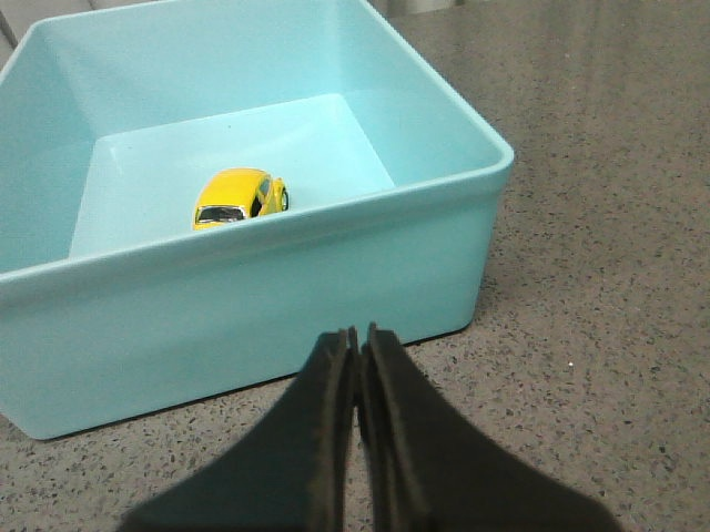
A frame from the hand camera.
deeper object, the surface at (x=88, y=303) vs the surface at (x=457, y=290) = the surface at (x=457, y=290)
the surface at (x=457, y=290) to the surface at (x=335, y=173) straight line = 0.17 metres
depth of the surface at (x=440, y=453) = 0.07 metres
